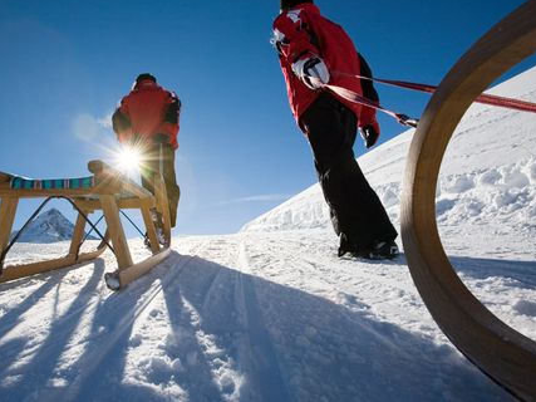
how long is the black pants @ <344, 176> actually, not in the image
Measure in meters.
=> close to 0.9 m
